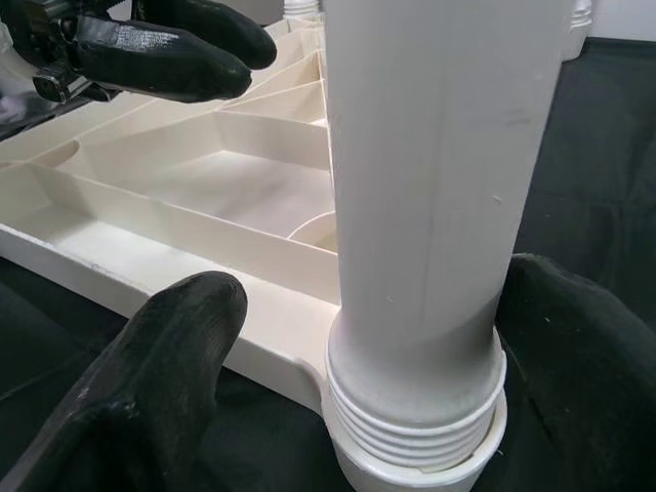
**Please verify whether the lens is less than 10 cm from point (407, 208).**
Yes

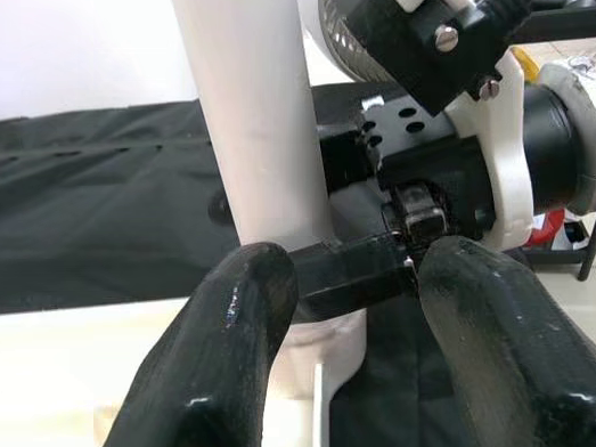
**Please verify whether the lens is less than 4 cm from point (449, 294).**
No

